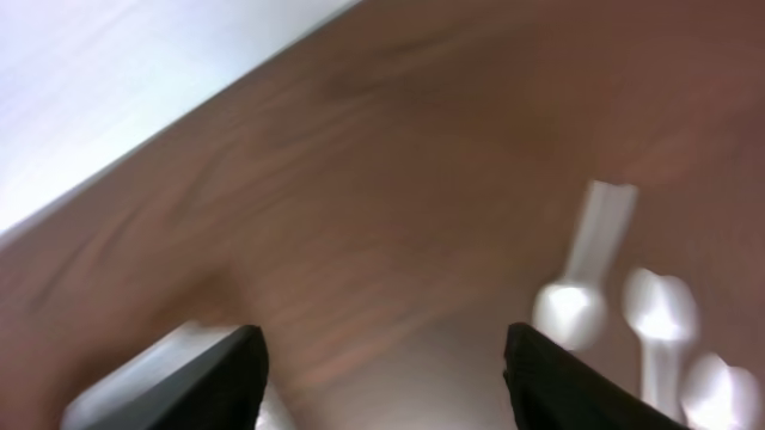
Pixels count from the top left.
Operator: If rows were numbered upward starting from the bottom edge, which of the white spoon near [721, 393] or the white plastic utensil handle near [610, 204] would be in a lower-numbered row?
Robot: The white spoon
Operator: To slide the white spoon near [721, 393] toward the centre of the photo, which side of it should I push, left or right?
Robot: Right
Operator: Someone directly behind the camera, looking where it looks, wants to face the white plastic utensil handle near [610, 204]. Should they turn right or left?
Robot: Right
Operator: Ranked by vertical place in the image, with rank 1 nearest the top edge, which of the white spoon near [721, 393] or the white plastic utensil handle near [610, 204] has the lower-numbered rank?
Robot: The white plastic utensil handle
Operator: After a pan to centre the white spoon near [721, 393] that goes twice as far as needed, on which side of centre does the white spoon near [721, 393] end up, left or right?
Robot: Left
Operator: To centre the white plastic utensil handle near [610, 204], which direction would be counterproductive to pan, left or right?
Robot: Left
